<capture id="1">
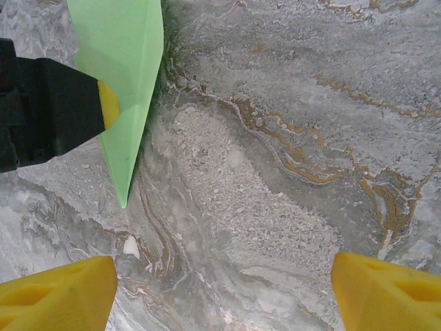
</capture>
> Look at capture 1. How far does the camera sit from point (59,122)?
6.5 inches
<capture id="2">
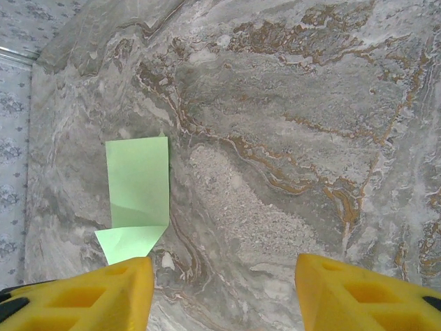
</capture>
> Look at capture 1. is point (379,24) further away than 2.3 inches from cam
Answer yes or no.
yes
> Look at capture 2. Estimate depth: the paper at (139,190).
12.9 inches
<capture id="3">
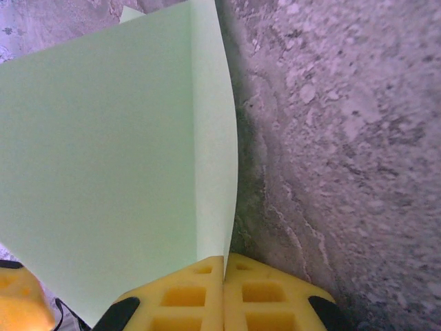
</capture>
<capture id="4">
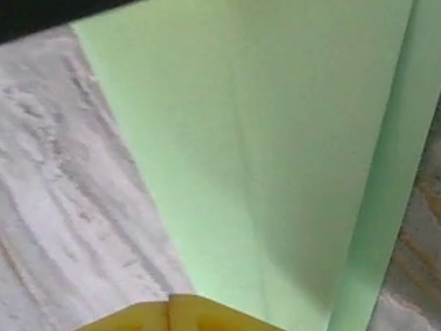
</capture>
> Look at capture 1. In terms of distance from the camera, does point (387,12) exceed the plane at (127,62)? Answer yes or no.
no
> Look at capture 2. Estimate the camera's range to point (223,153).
10.0 inches
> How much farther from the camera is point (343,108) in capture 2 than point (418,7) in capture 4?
3.8 inches
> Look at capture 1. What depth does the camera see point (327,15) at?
6.1 inches
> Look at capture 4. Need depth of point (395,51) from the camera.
3.7 inches
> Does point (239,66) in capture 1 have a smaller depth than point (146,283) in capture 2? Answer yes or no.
no
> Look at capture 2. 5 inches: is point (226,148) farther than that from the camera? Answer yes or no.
yes
